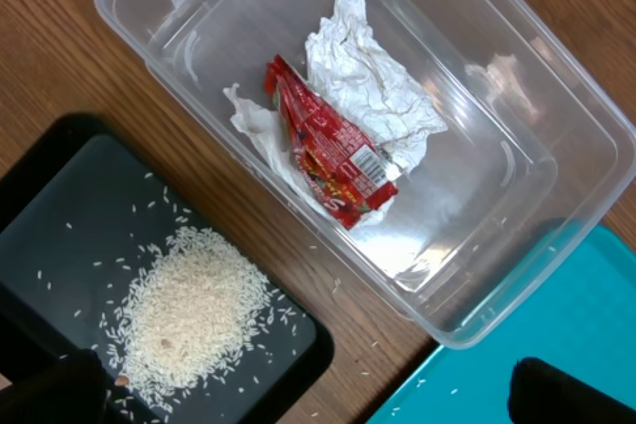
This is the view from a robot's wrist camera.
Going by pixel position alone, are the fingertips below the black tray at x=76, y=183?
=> Yes.
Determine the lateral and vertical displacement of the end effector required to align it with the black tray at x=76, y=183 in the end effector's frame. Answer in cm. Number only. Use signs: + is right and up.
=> -18.6, -4.8
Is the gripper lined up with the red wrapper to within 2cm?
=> No.
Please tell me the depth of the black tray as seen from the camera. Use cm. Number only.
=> 33.9
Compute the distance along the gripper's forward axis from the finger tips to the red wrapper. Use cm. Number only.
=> 23.2
